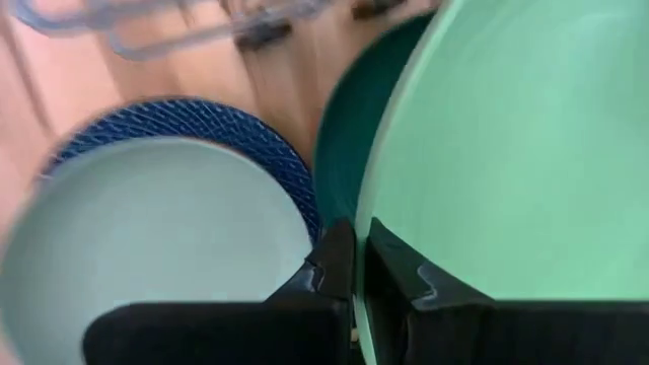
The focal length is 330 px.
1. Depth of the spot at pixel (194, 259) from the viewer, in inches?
The camera sees the spot at pixel (194, 259) at a depth of 9.6 in.
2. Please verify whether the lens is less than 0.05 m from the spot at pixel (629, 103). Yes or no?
no
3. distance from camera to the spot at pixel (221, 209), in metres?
The depth of the spot at pixel (221, 209) is 0.240 m.
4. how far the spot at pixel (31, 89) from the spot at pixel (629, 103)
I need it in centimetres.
As the crow flies, the spot at pixel (31, 89) to the spot at pixel (629, 103) is 33.9 cm.
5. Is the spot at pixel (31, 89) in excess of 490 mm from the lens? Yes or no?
no
